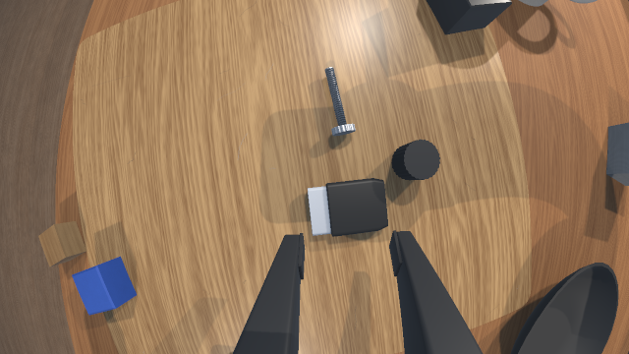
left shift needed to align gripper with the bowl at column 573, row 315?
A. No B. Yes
A

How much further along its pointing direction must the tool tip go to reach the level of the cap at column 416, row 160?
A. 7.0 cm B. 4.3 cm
B

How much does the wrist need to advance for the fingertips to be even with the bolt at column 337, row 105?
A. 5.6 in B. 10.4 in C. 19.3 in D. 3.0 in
D

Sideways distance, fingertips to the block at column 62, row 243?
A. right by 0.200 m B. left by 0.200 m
B

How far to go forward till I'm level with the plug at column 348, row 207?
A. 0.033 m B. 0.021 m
A

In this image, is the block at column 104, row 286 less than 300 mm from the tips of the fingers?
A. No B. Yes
B

